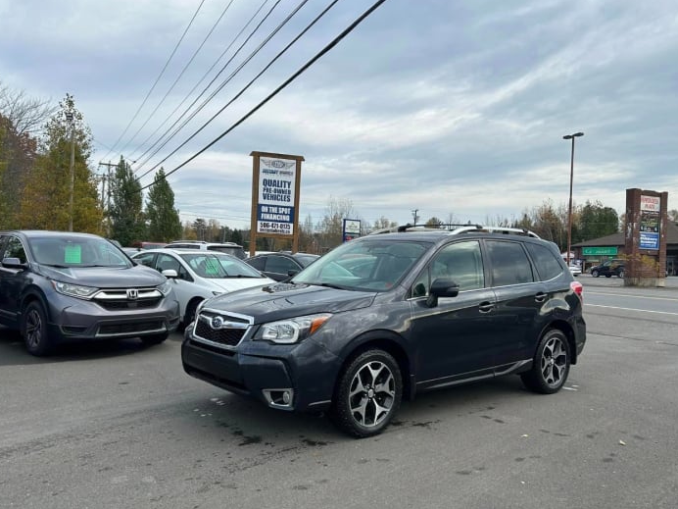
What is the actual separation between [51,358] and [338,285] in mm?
4575

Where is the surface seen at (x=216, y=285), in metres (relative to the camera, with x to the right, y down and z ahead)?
(-2.11, 0.54, 9.55)

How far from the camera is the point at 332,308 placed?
14.8 ft

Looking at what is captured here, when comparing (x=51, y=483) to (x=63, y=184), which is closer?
(x=51, y=483)

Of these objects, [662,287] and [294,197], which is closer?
[294,197]

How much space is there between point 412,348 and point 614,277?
54.3m

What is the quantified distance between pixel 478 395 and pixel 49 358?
5557 millimetres

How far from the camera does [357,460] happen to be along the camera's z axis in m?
4.17

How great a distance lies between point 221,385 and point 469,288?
8.38 feet

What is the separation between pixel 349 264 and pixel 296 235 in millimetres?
12619

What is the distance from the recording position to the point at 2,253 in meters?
8.54

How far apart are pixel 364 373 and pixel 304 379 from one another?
602mm

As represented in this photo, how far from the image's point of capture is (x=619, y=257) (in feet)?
161

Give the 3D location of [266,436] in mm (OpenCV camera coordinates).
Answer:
(-597, 1509, 4618)

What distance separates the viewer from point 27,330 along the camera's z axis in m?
7.58

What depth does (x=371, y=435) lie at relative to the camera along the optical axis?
4640 mm

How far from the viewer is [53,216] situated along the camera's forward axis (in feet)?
100

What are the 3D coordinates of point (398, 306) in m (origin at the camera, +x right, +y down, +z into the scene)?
(0.51, 0.45, 4.82)

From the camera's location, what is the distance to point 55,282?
7.28 metres

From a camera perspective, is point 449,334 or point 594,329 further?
point 594,329

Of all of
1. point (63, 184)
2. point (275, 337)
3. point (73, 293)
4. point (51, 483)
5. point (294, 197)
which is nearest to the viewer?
point (51, 483)

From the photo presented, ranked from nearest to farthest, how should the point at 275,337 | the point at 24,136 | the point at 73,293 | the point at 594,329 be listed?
the point at 275,337, the point at 73,293, the point at 594,329, the point at 24,136

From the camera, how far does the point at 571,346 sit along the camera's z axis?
21.5ft
